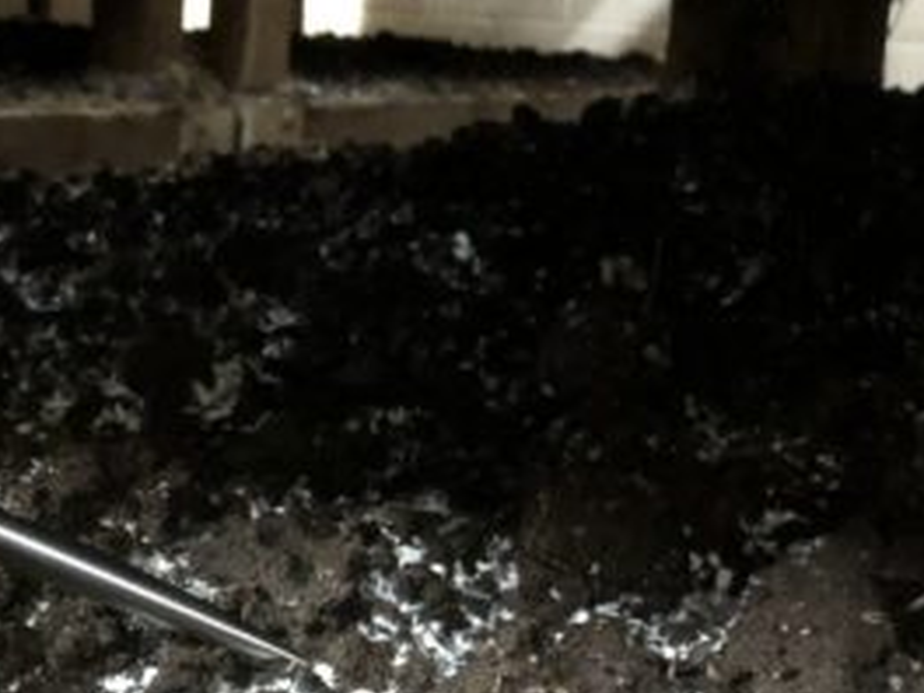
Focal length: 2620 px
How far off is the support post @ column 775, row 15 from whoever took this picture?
Around 110 cm.
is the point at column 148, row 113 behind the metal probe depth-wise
Yes.
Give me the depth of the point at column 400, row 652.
Around 49 cm.
